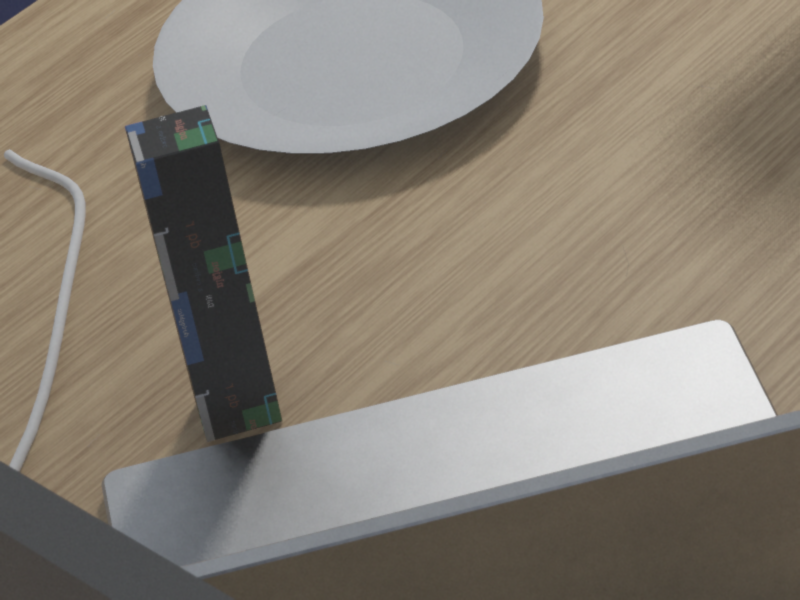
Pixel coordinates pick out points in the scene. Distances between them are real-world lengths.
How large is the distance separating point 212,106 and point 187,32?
8.3 cm

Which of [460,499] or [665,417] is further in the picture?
[665,417]

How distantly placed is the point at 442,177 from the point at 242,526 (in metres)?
0.313

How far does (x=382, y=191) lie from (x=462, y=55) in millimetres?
139

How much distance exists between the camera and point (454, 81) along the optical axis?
1.565 metres

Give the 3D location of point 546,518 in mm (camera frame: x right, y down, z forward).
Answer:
(59, 89, 997)

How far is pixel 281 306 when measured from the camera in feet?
4.687

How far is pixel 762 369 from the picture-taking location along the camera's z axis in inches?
52.53

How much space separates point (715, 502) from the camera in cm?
102.2

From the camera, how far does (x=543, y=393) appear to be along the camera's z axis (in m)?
1.325

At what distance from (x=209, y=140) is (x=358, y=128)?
319 mm

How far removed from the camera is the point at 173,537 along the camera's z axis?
1.280 m

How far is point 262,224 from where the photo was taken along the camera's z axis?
58.63 inches

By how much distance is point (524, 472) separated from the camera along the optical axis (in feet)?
4.205

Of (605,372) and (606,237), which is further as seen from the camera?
(606,237)

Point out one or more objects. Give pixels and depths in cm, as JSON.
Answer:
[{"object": "plate", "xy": [339, 66], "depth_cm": 159.8}]

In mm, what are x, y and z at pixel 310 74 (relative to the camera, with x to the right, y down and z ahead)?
(-58, -146, 1595)
